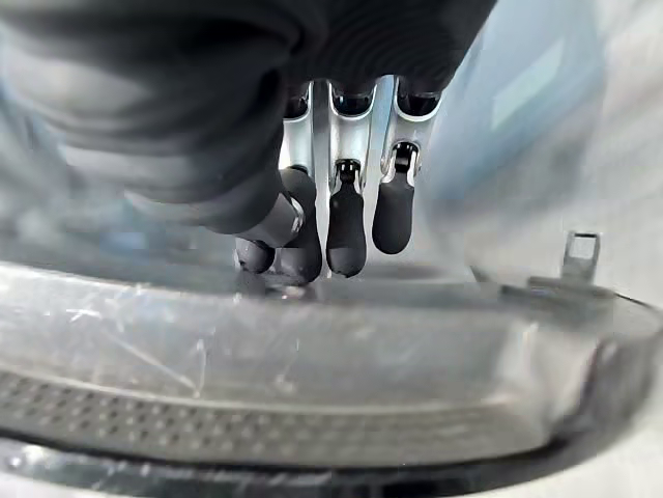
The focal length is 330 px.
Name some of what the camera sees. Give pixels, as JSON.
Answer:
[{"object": "door", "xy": [310, 353]}]

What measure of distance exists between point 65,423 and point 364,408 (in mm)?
65

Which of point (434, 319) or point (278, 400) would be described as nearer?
point (278, 400)

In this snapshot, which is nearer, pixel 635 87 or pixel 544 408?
pixel 544 408

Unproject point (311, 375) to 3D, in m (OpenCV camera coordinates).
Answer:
(-0.001, 0.029, 0.086)

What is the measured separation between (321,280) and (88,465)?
0.074 meters

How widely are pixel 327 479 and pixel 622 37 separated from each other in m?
0.307

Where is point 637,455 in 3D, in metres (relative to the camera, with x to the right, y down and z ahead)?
(0.150, 0.090, 0.148)

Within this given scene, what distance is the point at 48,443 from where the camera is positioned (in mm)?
65

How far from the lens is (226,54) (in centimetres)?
4.0

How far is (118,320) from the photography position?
3.50 inches

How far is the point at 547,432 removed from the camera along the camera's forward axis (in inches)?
3.16

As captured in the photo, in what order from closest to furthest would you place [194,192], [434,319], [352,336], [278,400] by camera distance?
[194,192] → [278,400] → [352,336] → [434,319]

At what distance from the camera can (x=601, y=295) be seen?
21.1 centimetres

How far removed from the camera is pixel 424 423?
0.076m

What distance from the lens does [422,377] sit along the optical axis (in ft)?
0.485

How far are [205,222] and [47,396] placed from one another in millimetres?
53

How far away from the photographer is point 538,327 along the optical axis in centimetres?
10.9
